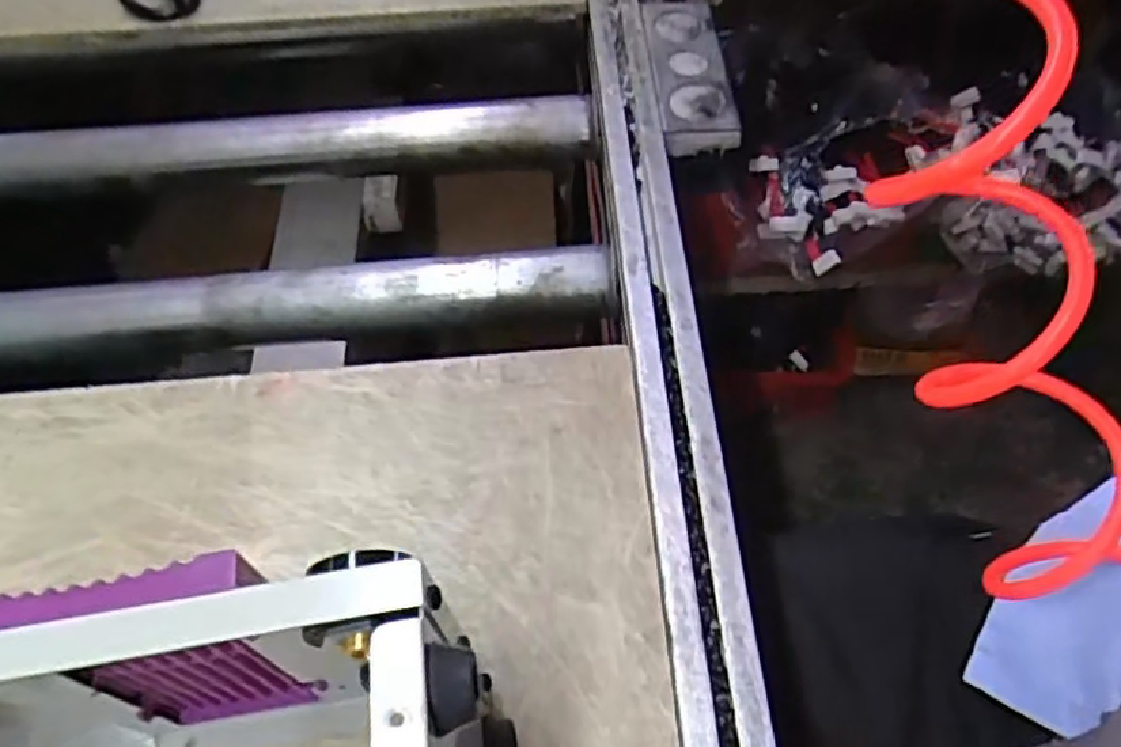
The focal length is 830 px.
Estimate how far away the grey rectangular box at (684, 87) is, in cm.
64.5
